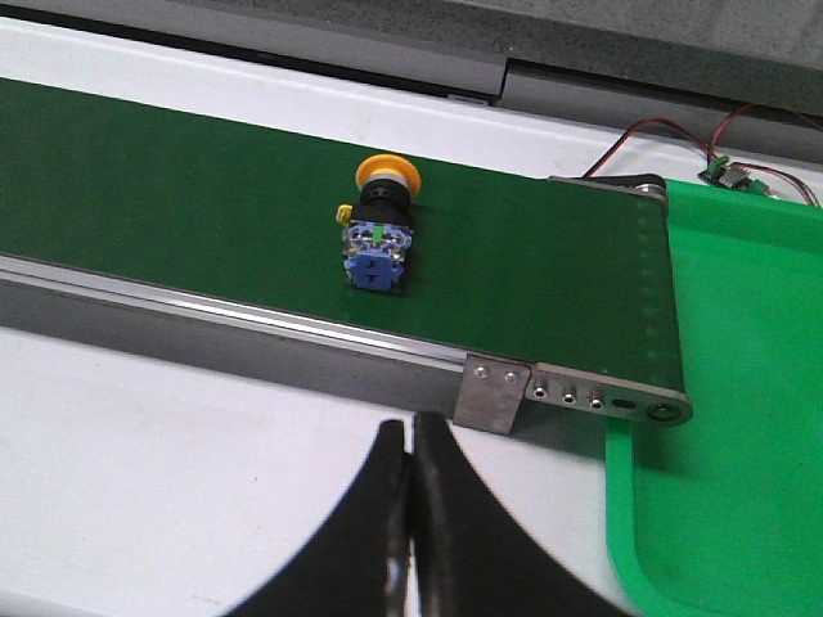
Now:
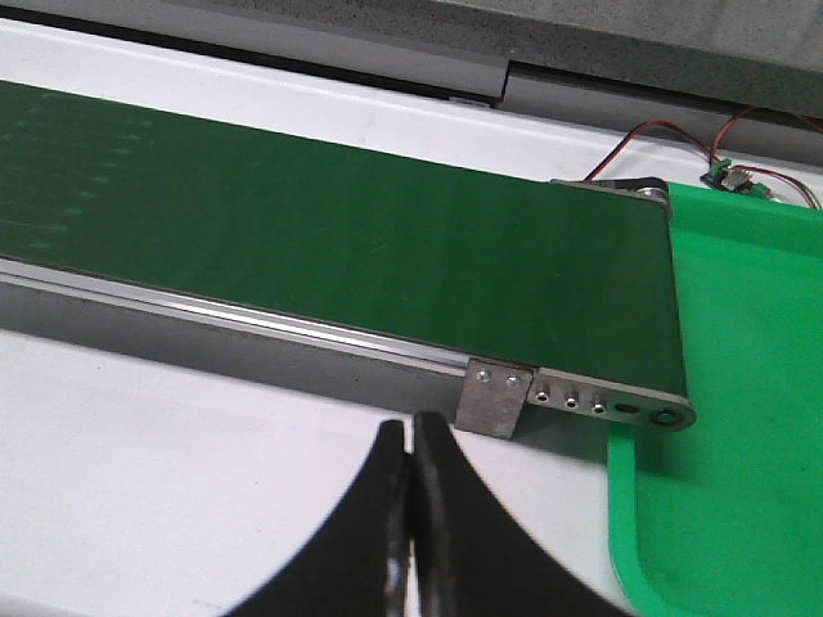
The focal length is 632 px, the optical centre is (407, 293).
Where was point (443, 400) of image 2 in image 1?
[441, 397]
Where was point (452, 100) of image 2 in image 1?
[450, 98]
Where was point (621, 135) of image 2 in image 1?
[620, 132]
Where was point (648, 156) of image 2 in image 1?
[647, 153]
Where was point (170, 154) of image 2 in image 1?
[169, 152]
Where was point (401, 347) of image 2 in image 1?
[400, 343]
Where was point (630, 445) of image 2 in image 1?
[628, 441]
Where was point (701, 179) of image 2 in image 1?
[699, 176]
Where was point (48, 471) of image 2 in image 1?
[48, 467]
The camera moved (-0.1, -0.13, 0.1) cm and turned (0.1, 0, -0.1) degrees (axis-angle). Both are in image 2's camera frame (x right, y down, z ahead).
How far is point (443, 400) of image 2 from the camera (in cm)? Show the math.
Match in image 1: (441, 397)
Lens distortion: small
With the camera's turn undone = (441, 397) rotated by (-0.1, 0, 0.1) degrees = (441, 398)
Disparity in x = 441 - 443 = -2 px, too small to triangulate
Depth ≈ 35.7 cm
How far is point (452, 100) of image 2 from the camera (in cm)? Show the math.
Match in image 1: (450, 98)
Lens distortion: small
With the camera's turn undone = (450, 98) rotated by (-0.1, 0, 0.1) degrees = (450, 99)
Disparity in x = 450 - 452 = -2 px, too small to triangulate
Depth ≈ 58.6 cm
